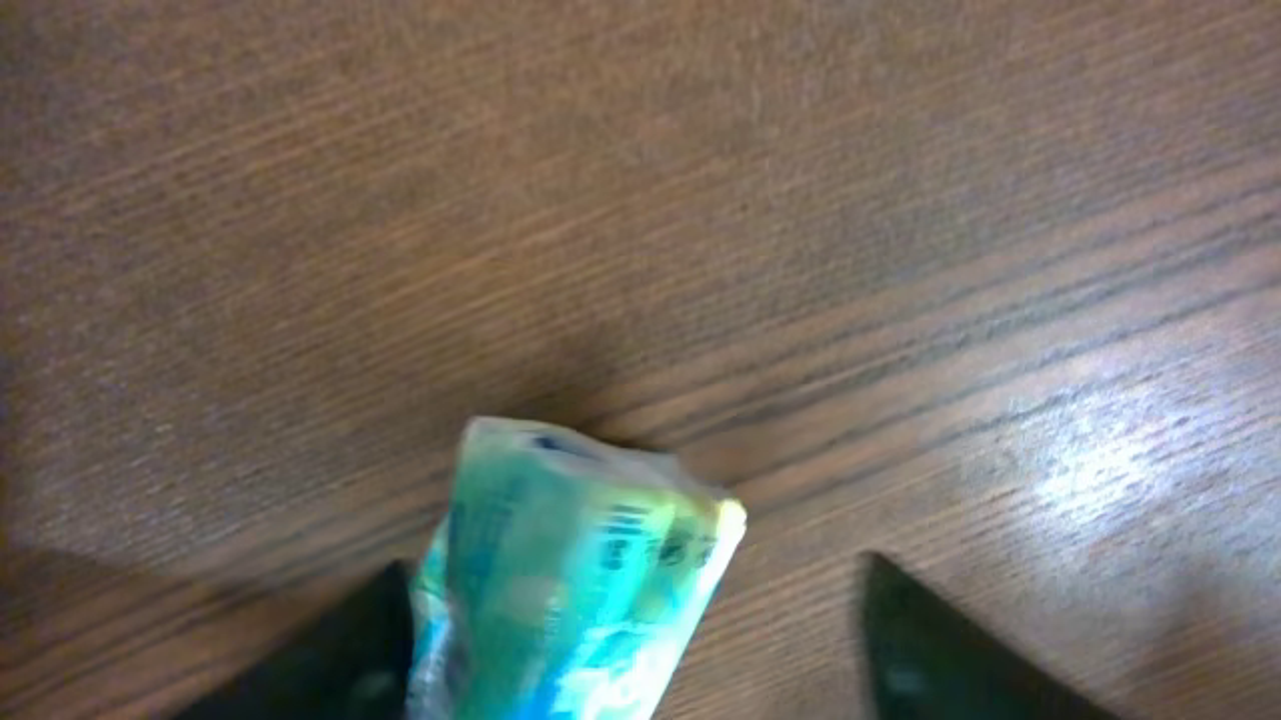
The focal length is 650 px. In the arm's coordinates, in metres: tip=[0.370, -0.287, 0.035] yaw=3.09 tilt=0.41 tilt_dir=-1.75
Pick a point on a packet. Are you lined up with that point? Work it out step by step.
Packet: at (575, 561)
Where the gripper would land: (634, 578)
Gap right in the image ≈ -0.009 m
Gap up in the image ≈ 0.003 m
Image right, in the arm's axes = (cos(yaw), sin(yaw)) = (cos(3.09), sin(3.09)) = (-0.999, 0.052)
Image up, in the arm's axes = (-sin(yaw), cos(yaw)) = (-0.052, -0.999)
Move = gap right × image right + gap up × image up = -0.009 × (-0.999, 0.052) + 0.003 × (-0.052, -0.999) = (0.009, -0.003) m
Goal = tip + move = (0.370, -0.287) + (0.009, -0.003) = (0.379, -0.290) m
Length of the move = √(0.009² + (-0.003)²) = 0.009 m
Lined up (within 0.02 m)? 0.009 < 0.02, so yes
